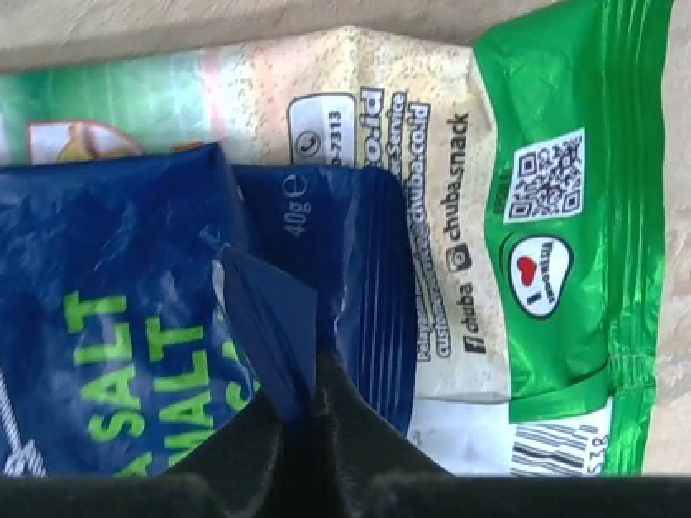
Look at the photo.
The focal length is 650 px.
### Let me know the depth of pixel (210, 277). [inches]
It's roughly 5.2 in from the lens.

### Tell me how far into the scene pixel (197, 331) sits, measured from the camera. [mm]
135 mm, roughly.

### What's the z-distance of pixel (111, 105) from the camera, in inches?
5.0 in from the camera.

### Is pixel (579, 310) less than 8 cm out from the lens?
no

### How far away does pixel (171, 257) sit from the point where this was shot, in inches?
Roughly 5.1 in.

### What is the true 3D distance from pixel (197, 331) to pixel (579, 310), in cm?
It's about 8.5 cm.

